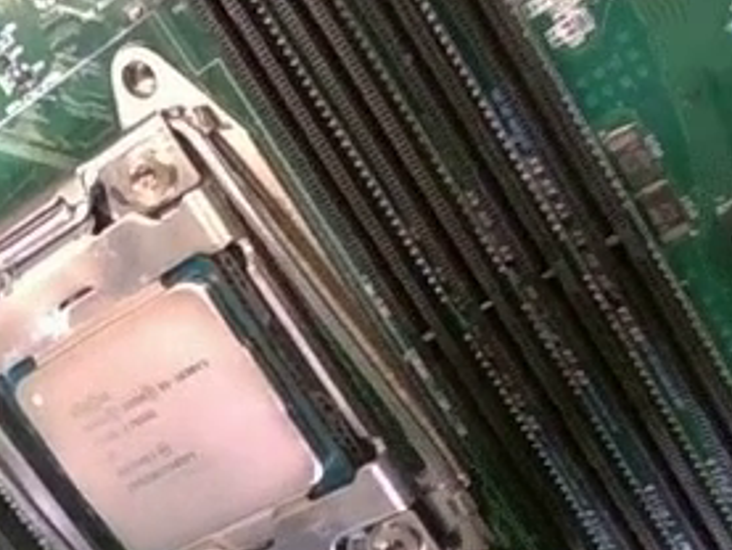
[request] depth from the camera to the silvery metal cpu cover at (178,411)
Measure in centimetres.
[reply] Around 16.5 centimetres.
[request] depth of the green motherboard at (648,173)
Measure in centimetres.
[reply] Around 13.8 centimetres.
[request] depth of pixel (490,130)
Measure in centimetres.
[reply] Around 13.9 centimetres.
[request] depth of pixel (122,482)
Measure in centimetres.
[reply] Around 17.3 centimetres.
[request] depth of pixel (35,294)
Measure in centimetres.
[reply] Around 16.6 centimetres.
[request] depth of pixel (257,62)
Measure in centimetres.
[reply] Around 14.7 centimetres.
